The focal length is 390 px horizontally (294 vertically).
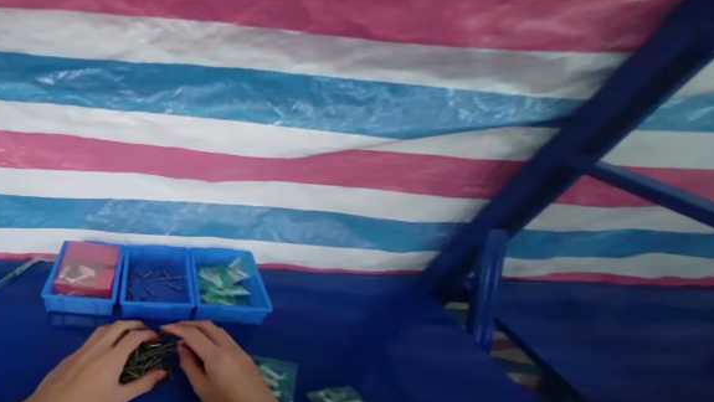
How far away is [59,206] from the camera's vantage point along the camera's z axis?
18.51 inches

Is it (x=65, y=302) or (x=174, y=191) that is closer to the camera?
(x=65, y=302)

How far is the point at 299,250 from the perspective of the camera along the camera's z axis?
2.169ft

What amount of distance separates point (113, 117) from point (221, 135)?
5.48 inches

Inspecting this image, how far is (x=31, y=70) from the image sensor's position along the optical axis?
346 millimetres

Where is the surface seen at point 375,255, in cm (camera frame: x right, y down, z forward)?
(2.9, 11.0, 70.6)

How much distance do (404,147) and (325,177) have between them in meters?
0.100

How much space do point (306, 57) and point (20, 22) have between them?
305 mm

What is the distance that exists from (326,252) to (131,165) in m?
0.353

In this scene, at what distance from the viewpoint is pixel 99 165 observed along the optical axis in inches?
18.48

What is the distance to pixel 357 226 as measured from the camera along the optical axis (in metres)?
0.671

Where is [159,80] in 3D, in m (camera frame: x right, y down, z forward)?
(-0.196, -0.187, 0.415)

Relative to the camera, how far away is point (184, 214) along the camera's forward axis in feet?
1.842

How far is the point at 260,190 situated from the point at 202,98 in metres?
0.203

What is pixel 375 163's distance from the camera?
0.613m

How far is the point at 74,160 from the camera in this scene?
1.470 ft

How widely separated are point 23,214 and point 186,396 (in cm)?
39.7

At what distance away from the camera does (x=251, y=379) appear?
0.401 meters

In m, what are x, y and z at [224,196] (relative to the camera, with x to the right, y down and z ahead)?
(-0.168, -0.010, 0.573)
